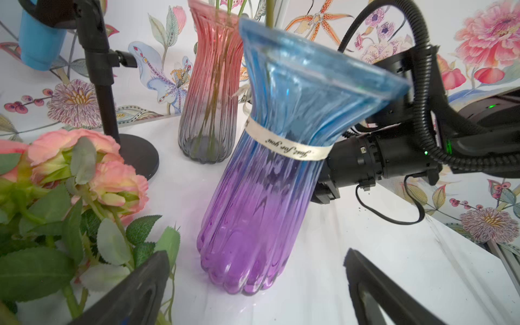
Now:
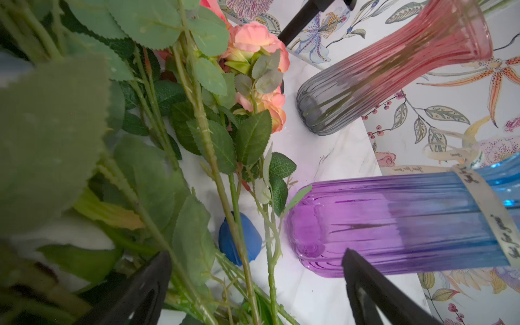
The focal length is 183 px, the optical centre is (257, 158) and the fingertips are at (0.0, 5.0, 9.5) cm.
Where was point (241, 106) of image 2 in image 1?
[82, 205]
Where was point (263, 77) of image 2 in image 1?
[80, 168]
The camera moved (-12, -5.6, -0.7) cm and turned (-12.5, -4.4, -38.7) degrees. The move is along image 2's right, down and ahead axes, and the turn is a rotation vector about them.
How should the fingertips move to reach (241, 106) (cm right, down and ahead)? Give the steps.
In image 1: (82, 205)
Lens distortion: small
Corrected for the turn = (82, 205) rotated by (12.5, 4.4, 38.7) degrees = (122, 55)
Parallax in x = 122 − 241 = -119 px
Pixels from centre = 122 − 257 = -135 px
Depth = (focal length × move right − pixels from centre × move ahead) ÷ parallax = (183 × (-12) − (-135) × (-0.7)) ÷ (-119) = (-2196 − 94.5) ÷ (-119) = -2290.5 ÷ (-119) = 19.2 cm
Right of the camera ≈ -1.6 cm
Down from the camera ≈ -5.1 cm
Offset = (right, down, depth) − fingertips = (-1.6, -5.1, 19.2) − (0.0, 5.0, 9.5) = (-1.6, -10.1, 9.7) cm
If I closed now, would that point be between the fingertips? no
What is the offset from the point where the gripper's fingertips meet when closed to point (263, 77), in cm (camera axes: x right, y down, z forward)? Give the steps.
In image 1: (80, 168)
Lens distortion: small
Corrected for the turn = (80, 168) rotated by (12.5, 4.4, 38.7) degrees = (137, 21)
Parallax in x = 137 − 263 = -126 px
Pixels from centre = 137 − 257 = -120 px
Depth = (focal length × move right − pixels from centre × move ahead) ÷ parallax = (183 × (-12) − (-120) × (-0.7)) ÷ (-126) = (-2196 − 84) ÷ (-126) = -2280 ÷ (-126) = 18.1 cm
Right of the camera ≈ 0.6 cm
Down from the camera ≈ -7.6 cm
Offset = (right, down, depth) − fingertips = (0.6, -7.6, 18.1) − (0.0, 5.0, 9.5) = (0.6, -12.6, 8.6) cm
If I closed now, would that point be between the fingertips? no
